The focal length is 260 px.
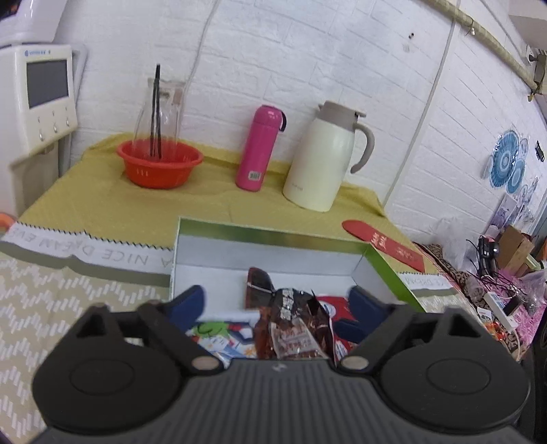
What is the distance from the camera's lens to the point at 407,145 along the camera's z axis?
71.3 centimetres

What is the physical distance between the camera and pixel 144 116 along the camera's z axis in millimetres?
392

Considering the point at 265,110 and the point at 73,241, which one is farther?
the point at 265,110

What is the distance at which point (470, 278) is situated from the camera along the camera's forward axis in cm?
74.0

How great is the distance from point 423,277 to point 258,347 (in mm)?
437

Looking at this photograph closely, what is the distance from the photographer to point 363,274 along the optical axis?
0.379 metres

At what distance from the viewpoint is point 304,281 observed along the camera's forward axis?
1.172 ft

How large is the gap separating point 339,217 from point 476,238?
795 mm

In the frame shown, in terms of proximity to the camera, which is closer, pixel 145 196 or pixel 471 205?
pixel 145 196

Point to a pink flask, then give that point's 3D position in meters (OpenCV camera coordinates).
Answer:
(258,149), at (-0.052, -0.174, 0.547)

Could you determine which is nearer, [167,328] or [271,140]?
[167,328]

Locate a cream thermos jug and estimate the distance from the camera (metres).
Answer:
(323, 159), 0.558 metres

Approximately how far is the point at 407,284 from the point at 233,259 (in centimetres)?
33.5

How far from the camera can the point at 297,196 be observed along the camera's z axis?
1.977 ft

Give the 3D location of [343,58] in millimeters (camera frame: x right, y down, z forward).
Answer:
(157, -432, 533)

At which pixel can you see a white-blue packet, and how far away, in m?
(222, 336), 0.200 m

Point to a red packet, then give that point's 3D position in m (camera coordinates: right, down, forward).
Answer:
(337, 307), at (0.069, 0.100, 0.303)

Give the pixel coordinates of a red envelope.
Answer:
[383, 244]

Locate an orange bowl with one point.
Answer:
[159, 162]

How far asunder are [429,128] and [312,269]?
2.189ft

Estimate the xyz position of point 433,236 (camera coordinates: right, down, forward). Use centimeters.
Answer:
(66.5, 4.1, 97.9)

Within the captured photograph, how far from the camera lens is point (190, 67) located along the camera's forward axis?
47.0cm

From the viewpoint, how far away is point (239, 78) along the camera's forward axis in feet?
1.687
